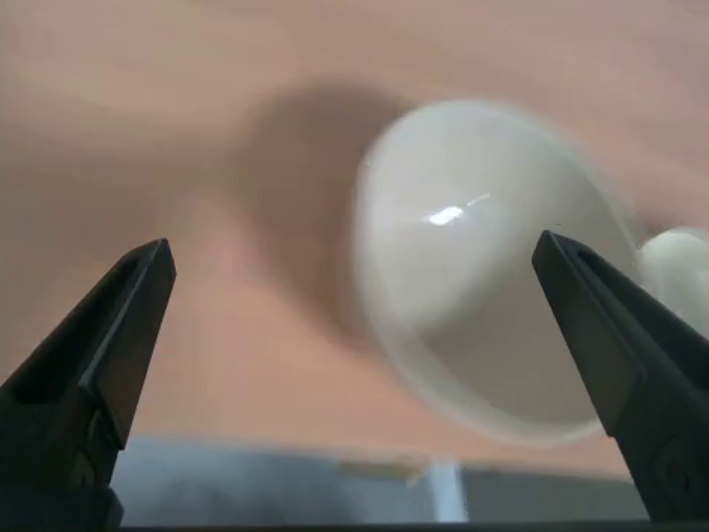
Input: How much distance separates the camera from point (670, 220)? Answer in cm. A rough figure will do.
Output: Approximately 36 centimeters.
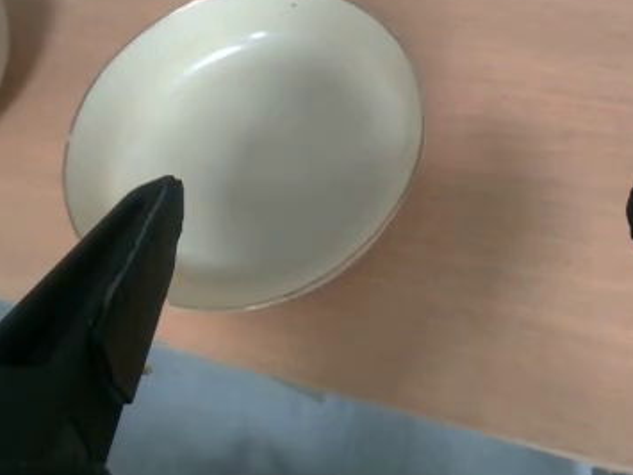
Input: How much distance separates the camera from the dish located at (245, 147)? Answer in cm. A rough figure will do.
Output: Approximately 24 centimeters.
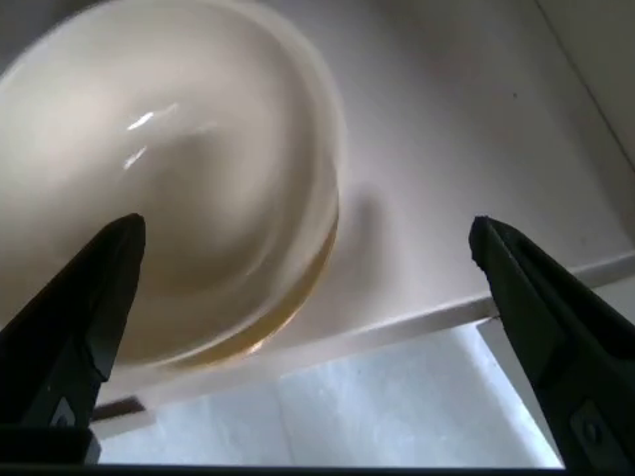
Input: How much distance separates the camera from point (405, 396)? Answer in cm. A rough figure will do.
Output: Approximately 56 centimeters.
